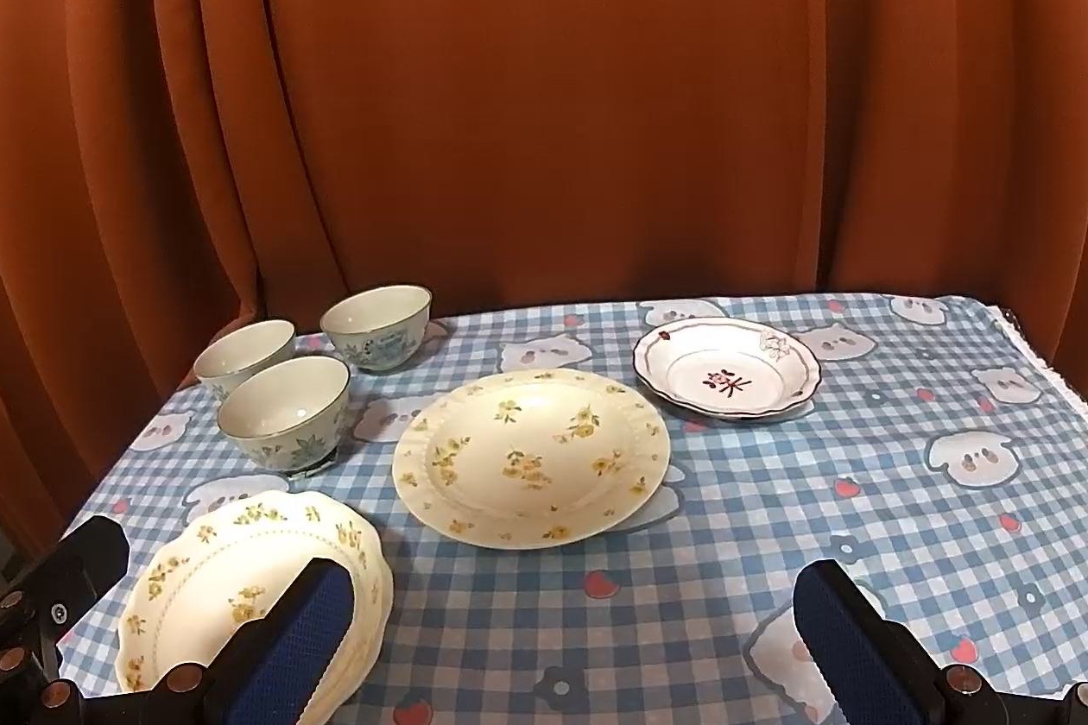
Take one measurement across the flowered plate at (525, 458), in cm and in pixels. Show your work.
Physical size ≈ 20.3 cm
Opposite edges: (393, 468), (668, 450)
Size in the image = √((668 - 393)² + (468 - 450)²) = 276 px
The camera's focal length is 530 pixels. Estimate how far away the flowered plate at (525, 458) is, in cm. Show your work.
Distance from the camera = focal length × physical size / size in the image = 530 × 20.3 / 276 = 39.0 cm
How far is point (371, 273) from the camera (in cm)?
62.6
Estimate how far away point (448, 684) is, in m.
0.273
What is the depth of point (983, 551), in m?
0.305
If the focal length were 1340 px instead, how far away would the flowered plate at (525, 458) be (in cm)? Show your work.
Distance from the camera = focal length × physical size / size in the image = 1340 × 20.3 / 276 = 98.6 cm
